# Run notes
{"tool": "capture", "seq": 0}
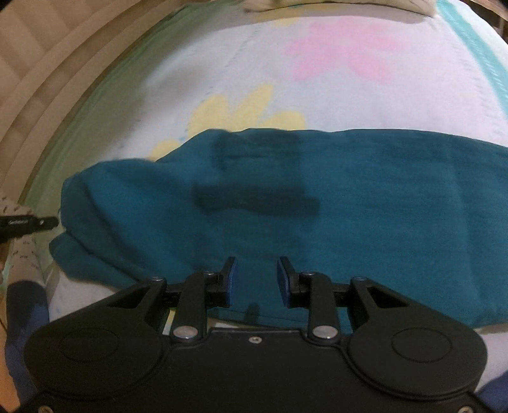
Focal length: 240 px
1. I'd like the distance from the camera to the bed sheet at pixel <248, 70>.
38.6 cm
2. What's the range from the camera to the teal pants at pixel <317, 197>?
20.7 cm
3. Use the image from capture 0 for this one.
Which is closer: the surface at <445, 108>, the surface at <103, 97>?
the surface at <445, 108>
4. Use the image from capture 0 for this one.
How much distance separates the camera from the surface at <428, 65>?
24.2 cm
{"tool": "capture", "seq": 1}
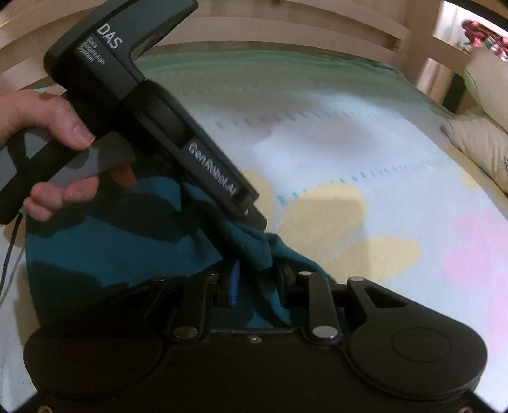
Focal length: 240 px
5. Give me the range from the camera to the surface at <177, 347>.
4.9 cm
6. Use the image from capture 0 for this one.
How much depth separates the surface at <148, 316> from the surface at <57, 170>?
49.6 cm
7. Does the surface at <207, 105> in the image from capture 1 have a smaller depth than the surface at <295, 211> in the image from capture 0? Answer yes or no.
no
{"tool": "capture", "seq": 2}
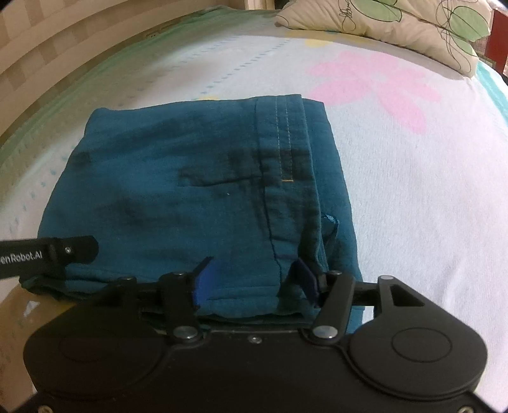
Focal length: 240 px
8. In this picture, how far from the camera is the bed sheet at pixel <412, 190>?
16.9 cm
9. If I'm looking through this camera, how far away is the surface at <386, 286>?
7.8 cm
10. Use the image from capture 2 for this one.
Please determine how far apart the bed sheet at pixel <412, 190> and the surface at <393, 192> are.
2.1 cm
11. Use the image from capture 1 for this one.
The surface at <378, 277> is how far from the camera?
17.8 cm
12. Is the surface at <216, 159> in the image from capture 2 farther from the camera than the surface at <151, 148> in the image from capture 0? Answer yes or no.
no
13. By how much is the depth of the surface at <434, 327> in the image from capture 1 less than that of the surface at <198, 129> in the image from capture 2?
11.0 cm
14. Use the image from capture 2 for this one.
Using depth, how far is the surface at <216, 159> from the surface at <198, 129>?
3.3 cm
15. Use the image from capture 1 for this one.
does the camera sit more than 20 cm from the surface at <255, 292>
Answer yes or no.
no
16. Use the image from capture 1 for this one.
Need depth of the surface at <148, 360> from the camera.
4.3 cm
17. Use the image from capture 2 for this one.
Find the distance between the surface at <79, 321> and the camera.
5.1 cm
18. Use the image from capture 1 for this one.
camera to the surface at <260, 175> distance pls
24.0 cm
